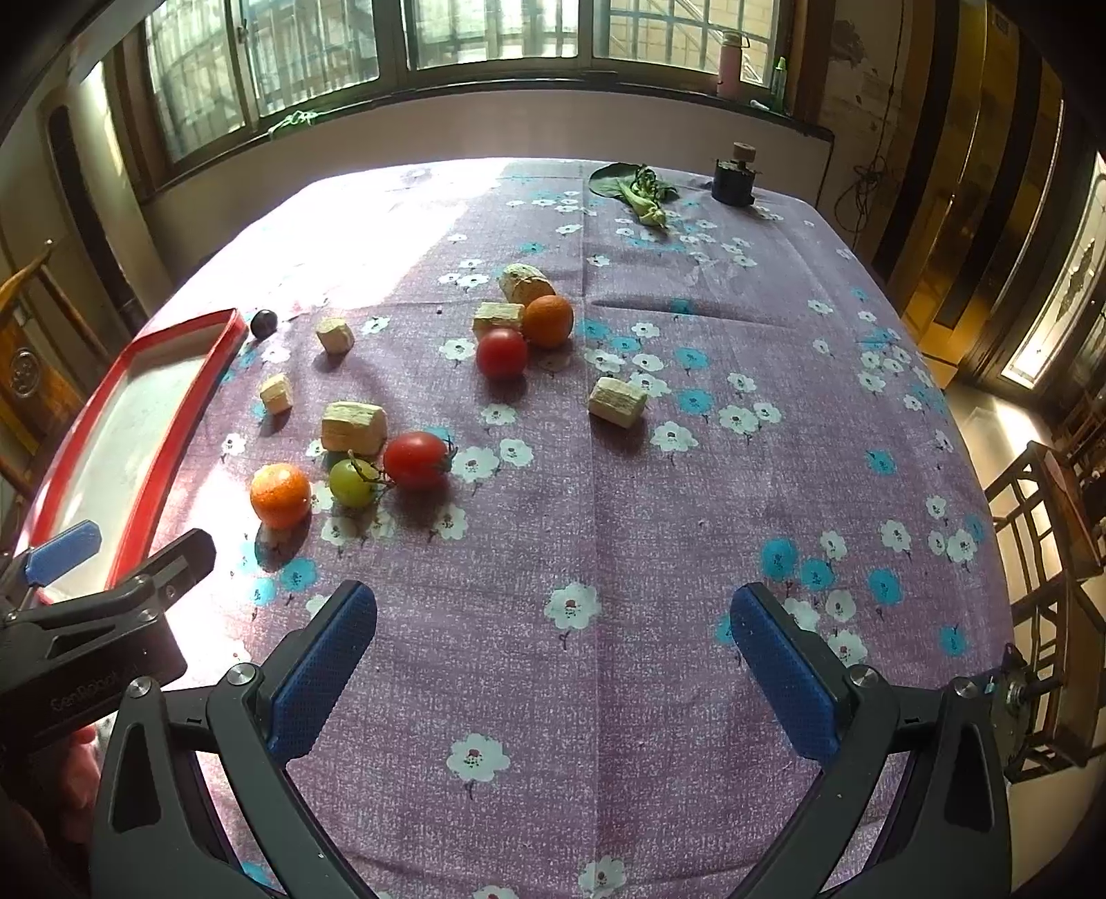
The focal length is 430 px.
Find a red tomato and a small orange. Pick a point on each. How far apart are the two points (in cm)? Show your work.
Red tomato: pixel (501, 350), depth ≈ 24.8 cm
Small orange: pixel (547, 319), depth ≈ 26.2 cm
Gap across the image ≈ 3.7 cm
Depth gap = 26.2 − 24.8 = 1.4 cm
Distance = √(gap across the image² + depth gap²) = √(3.7² + 1.4²) = 4.0 cm
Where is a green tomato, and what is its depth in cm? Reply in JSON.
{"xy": [351, 488], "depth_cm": 20.1}
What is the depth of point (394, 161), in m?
1.051
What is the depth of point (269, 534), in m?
0.202
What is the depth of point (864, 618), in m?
0.168
